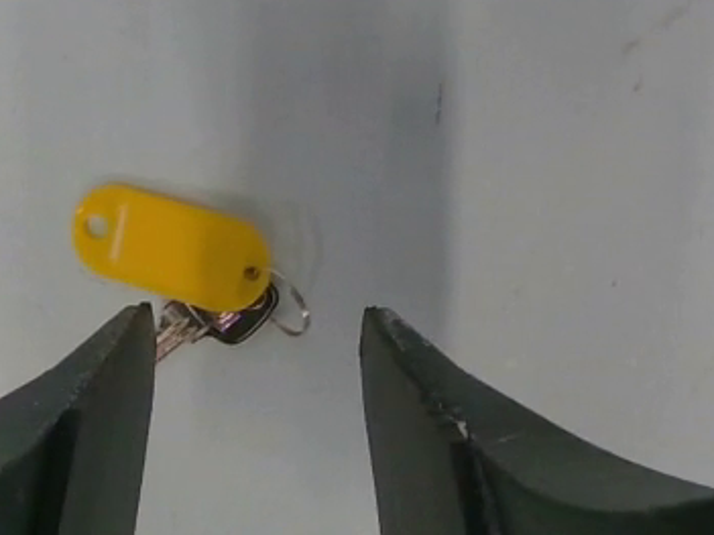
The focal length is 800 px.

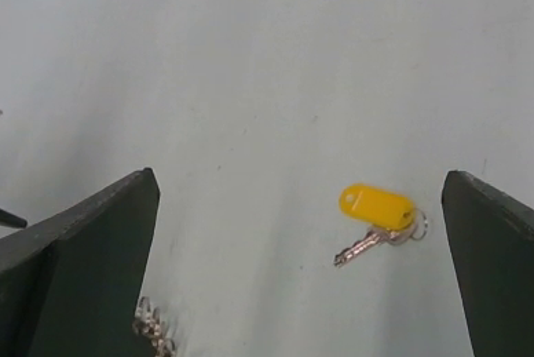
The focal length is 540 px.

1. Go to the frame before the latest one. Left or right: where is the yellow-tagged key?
left
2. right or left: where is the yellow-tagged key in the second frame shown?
right
